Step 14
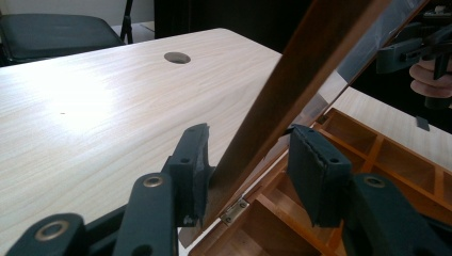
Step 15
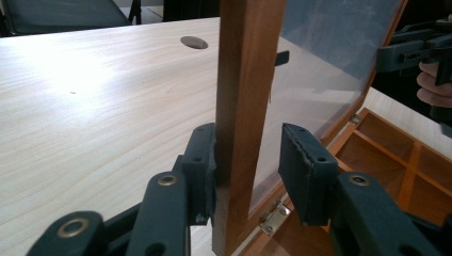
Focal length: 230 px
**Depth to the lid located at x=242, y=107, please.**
approx. 0.063 meters

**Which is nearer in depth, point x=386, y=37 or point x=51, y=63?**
point x=386, y=37

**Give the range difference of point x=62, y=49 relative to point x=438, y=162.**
approx. 0.052 meters

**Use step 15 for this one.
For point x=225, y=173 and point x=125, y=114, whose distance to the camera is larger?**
point x=125, y=114

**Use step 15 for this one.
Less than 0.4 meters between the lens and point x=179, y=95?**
yes

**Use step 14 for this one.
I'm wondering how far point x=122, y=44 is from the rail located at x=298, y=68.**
approx. 1.037 meters

